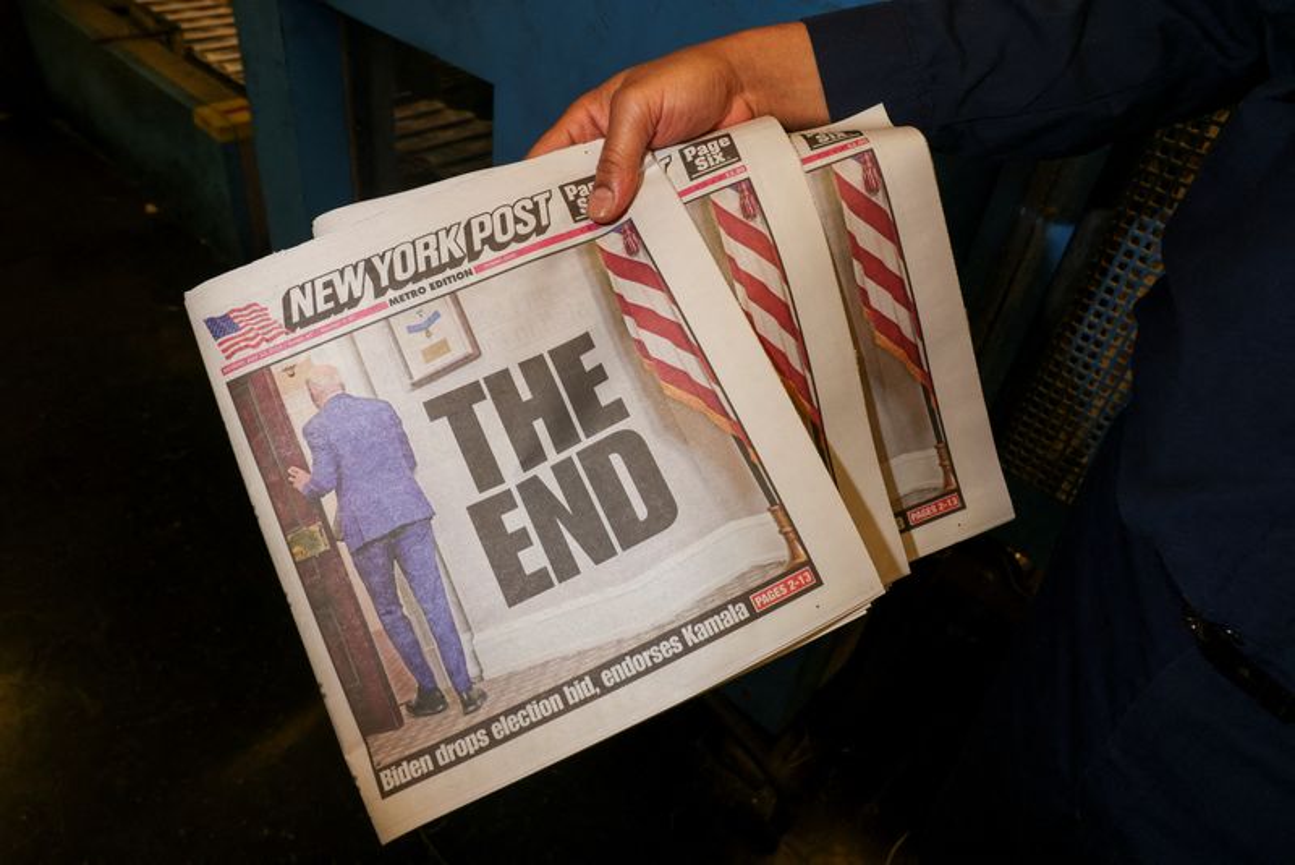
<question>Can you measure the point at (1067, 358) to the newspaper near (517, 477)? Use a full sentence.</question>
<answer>The straight-line distance between the point at (1067, 358) and the newspaper near (517, 477) is 14.4 inches.</answer>
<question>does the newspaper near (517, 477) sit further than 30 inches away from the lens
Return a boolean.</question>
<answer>False</answer>
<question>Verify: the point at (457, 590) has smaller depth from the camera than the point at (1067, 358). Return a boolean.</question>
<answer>True</answer>
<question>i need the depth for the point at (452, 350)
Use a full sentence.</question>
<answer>Measured from the camera, the point at (452, 350) is 20.1 inches away.</answer>
